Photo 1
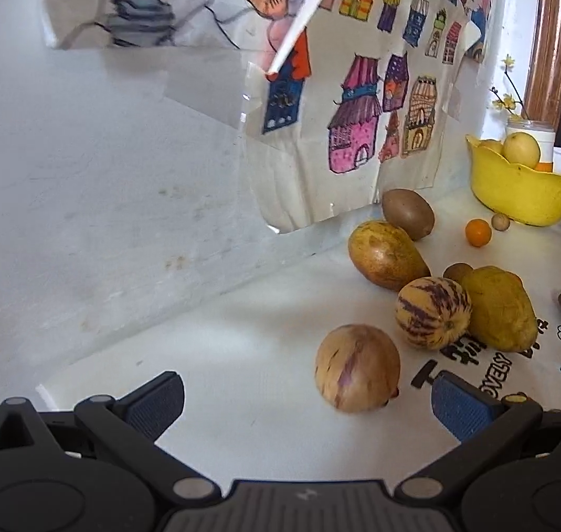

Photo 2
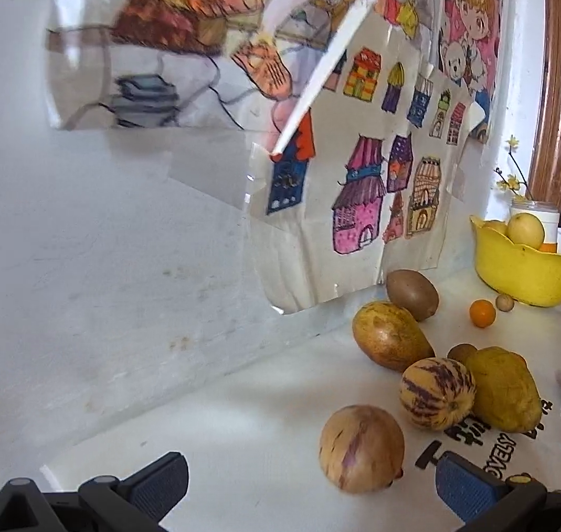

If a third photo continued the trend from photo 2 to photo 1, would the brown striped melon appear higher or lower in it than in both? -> Higher
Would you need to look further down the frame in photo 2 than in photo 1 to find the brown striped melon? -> Yes
